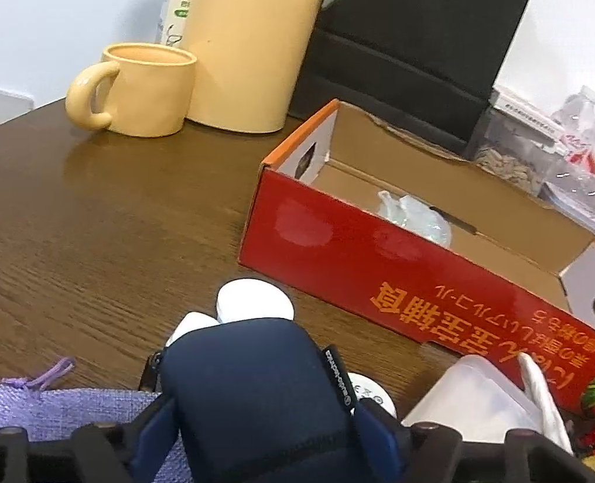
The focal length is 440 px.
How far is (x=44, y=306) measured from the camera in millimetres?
203

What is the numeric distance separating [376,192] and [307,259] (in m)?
0.212

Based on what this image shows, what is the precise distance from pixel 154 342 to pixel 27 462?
13.9 centimetres

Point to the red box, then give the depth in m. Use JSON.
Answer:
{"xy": [417, 281], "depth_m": 0.245}

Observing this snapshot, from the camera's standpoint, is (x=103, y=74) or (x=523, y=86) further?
(x=523, y=86)

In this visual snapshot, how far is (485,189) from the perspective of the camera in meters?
0.428

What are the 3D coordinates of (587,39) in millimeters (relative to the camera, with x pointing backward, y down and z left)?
(-520, -331, -453)

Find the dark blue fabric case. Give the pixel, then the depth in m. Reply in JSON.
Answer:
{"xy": [266, 421], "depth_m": 0.135}

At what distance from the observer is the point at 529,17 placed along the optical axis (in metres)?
0.537

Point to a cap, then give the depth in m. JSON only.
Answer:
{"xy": [254, 301], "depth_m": 0.231}

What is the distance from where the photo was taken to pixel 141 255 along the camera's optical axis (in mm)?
260

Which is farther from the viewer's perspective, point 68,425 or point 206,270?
point 206,270

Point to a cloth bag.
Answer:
(67, 421)

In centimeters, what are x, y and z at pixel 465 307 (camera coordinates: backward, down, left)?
(-24.3, 3.7, -10.0)

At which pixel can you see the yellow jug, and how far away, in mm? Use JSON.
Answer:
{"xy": [257, 17], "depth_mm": 403}

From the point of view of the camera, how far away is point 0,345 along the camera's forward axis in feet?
0.567

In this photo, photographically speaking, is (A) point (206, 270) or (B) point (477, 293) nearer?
(B) point (477, 293)

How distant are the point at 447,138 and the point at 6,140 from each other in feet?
1.686

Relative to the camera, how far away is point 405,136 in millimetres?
426

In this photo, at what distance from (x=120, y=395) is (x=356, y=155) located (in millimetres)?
354

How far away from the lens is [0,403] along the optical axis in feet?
0.462

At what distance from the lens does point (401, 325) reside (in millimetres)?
264
